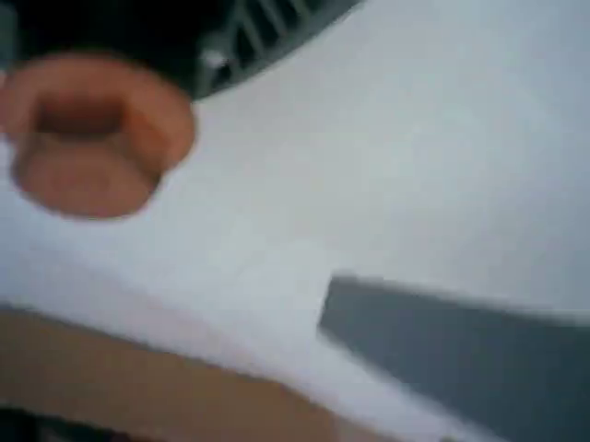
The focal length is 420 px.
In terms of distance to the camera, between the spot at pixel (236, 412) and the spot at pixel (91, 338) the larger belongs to the spot at pixel (91, 338).
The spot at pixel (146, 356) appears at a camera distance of 26 centimetres.
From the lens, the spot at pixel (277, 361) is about 26 centimetres away.
